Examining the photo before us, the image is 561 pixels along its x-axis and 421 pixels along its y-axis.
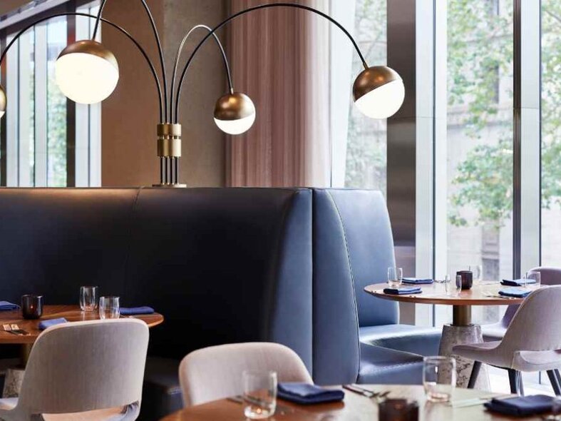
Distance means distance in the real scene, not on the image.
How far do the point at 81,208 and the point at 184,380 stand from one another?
2.57 metres

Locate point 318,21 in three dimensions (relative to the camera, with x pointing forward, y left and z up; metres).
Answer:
(6.06, -0.28, 1.38)

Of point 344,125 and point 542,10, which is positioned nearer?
point 542,10

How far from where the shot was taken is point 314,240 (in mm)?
3793

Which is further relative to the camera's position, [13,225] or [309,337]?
[13,225]

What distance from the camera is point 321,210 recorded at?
3.81 m

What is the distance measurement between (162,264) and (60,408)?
1.56m

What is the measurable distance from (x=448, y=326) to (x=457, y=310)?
0.32 feet

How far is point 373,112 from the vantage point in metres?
3.95

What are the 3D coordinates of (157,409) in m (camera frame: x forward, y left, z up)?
(3.58, 0.53, -0.86)

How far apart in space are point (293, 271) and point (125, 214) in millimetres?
1189

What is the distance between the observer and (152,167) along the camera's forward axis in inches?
269

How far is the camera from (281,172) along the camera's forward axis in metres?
6.29

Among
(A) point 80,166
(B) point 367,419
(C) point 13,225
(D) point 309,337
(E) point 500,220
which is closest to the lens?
(B) point 367,419

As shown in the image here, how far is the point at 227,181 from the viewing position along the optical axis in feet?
22.9

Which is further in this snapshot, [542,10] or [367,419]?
[542,10]

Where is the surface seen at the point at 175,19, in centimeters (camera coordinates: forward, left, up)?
(668, 85, 154)

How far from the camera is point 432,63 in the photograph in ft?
18.9

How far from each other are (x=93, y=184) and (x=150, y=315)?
18.6ft

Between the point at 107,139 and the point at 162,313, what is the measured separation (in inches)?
138

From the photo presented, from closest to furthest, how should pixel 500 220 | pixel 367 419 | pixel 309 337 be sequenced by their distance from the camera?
pixel 367 419
pixel 309 337
pixel 500 220

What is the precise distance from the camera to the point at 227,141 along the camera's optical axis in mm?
6972

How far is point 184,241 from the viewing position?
4160mm
